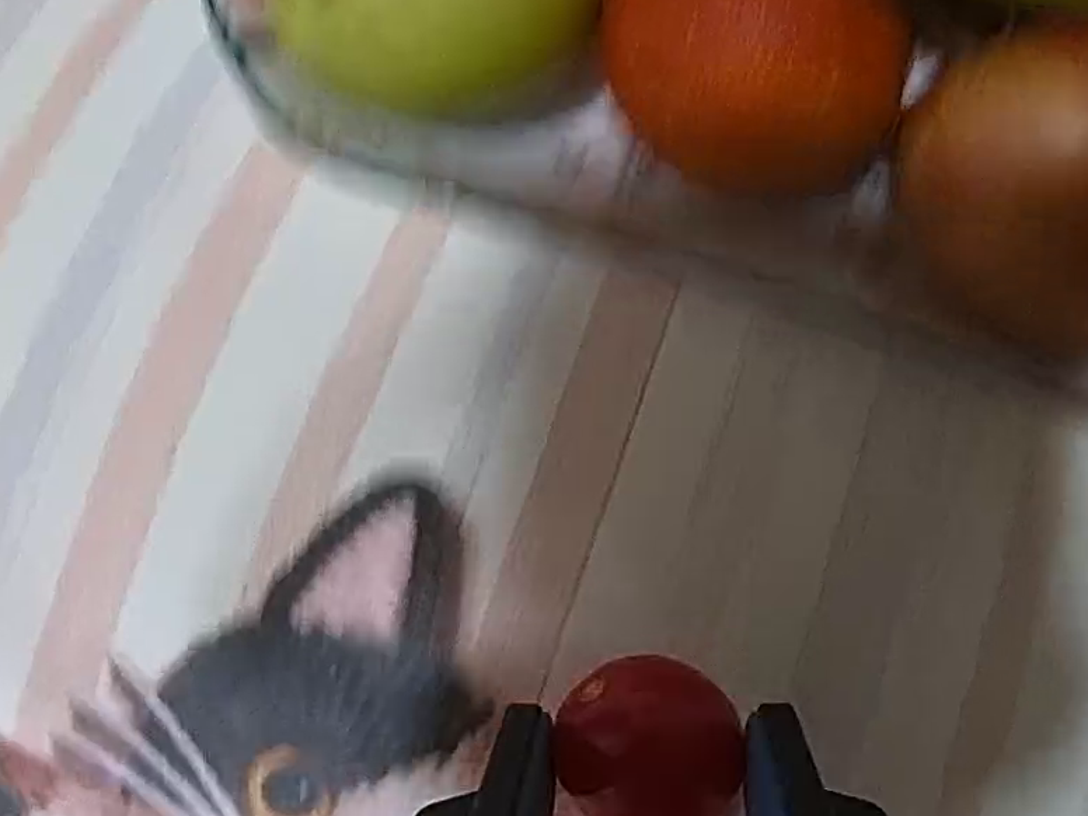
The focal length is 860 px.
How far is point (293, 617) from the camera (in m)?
0.146
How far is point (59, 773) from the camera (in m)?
0.133
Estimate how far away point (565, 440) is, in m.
0.158
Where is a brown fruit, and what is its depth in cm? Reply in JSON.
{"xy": [1053, 168], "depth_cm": 11.4}
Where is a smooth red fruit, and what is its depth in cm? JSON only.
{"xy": [648, 743], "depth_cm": 11.8}
